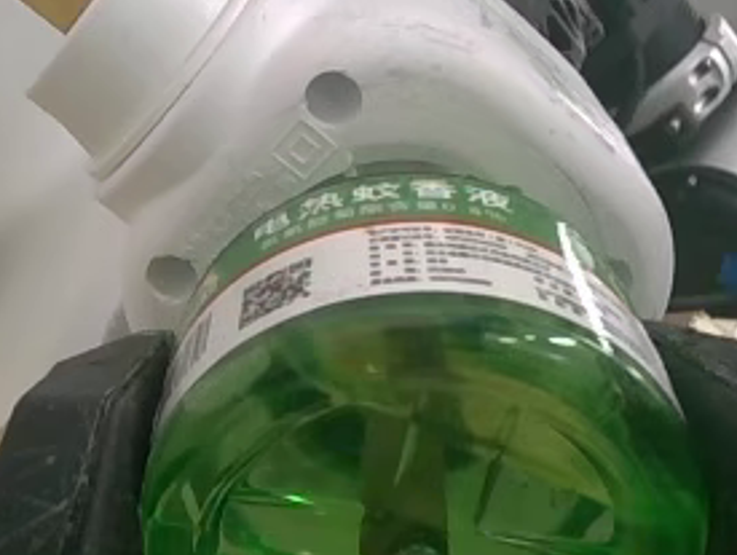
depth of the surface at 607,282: 9.0 cm.
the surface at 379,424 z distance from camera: 7.9 cm.
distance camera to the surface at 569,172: 11.1 cm.
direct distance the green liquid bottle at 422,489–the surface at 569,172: 4.4 cm.
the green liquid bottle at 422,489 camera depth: 8.2 cm.
